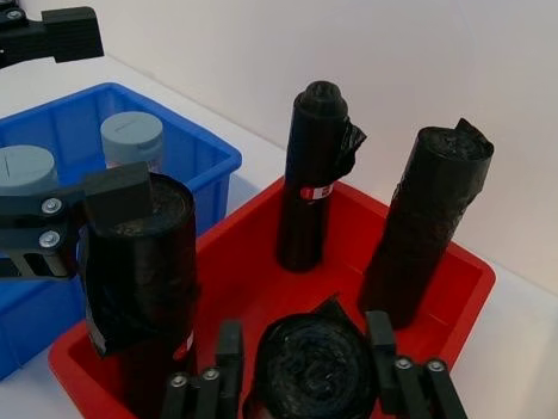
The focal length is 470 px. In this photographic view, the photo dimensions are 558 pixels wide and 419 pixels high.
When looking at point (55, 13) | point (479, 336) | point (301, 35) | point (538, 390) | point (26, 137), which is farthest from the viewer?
point (301, 35)

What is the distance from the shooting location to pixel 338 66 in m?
0.435

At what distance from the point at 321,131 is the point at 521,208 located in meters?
0.207

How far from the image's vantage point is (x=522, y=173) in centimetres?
38.0

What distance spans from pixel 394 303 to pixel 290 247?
9.1 cm

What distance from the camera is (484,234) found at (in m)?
0.431

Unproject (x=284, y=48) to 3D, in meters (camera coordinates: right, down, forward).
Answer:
(0.006, -0.162, 0.463)

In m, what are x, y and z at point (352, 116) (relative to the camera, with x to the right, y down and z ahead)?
(0.072, -0.091, 0.454)

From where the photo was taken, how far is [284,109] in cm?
50.2

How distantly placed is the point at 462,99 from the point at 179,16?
331mm

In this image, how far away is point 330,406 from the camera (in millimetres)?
146

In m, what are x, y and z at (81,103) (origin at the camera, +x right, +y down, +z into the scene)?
(-0.184, -0.099, 0.437)

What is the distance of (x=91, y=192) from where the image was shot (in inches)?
5.01

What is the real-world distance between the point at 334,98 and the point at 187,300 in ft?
0.519

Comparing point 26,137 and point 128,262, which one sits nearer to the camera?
point 128,262

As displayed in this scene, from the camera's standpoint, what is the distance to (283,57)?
0.470 meters

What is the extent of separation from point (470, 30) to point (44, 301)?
1.163ft

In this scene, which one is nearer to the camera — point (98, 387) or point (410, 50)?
point (98, 387)

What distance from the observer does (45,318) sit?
0.306 m

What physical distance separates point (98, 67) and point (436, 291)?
1.688ft

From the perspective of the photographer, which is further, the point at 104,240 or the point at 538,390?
the point at 538,390

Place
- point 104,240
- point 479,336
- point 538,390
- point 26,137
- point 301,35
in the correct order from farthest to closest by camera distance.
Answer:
point 301,35
point 26,137
point 479,336
point 538,390
point 104,240

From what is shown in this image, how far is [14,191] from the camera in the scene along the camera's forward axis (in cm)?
32.1
